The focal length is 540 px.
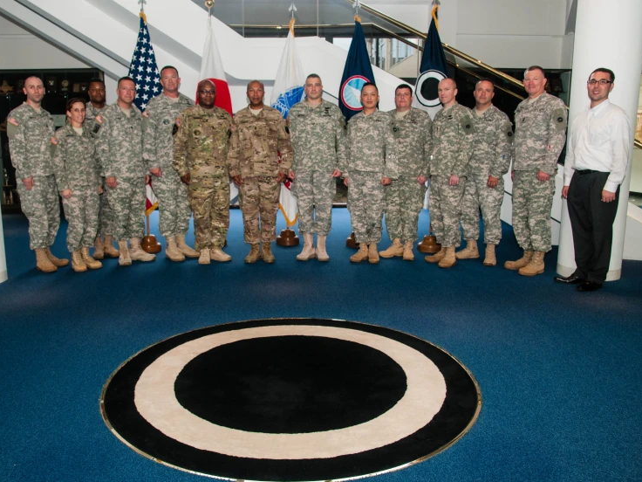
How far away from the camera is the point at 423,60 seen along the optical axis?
20.1 ft

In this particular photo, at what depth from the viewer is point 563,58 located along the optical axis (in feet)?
31.8

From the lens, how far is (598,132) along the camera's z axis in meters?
3.97

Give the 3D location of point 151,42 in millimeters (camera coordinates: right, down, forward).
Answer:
(-2209, -2584, 6978)

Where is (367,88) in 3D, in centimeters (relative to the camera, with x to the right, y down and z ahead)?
(42, -138, 486)

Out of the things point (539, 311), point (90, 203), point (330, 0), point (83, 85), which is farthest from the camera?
point (83, 85)

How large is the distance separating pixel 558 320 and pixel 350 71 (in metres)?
3.96

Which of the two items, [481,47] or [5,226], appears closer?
[5,226]

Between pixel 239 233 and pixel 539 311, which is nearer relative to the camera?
pixel 539 311

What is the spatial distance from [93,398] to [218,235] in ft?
9.15

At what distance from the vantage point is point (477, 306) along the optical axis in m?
3.74

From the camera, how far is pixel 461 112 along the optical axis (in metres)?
4.79

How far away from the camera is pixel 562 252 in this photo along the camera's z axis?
15.1 ft

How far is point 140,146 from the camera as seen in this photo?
488 centimetres

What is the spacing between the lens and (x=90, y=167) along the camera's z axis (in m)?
4.69

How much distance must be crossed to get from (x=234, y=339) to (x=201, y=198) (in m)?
2.14

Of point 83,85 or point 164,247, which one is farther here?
point 83,85

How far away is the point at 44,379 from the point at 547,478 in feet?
7.39

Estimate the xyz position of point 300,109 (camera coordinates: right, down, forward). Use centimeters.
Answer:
(-19, -122, 498)

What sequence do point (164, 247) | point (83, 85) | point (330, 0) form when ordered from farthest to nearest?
point (83, 85)
point (330, 0)
point (164, 247)

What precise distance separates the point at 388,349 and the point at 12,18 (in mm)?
8330

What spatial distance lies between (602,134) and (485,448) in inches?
114

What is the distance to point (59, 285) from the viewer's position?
429 cm
